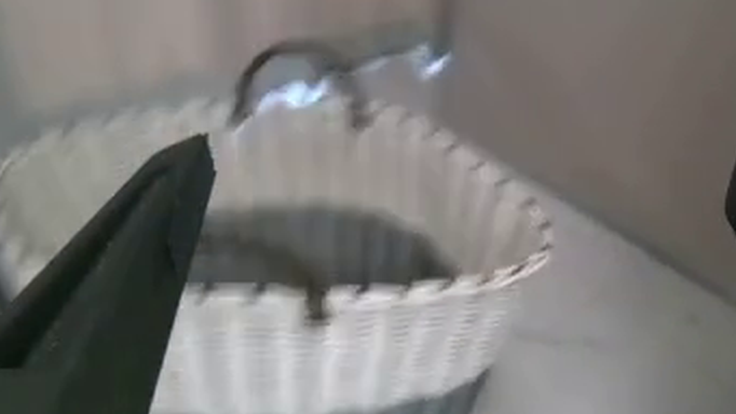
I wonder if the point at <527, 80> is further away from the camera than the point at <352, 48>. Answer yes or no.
No
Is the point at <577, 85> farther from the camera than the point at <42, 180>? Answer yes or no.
Yes
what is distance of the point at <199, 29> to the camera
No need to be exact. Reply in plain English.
The point at <199, 29> has a depth from the camera of 1.5 metres.
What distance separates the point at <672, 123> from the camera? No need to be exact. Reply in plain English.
In camera coordinates, the point at <672, 123> has a depth of 1.1 metres.
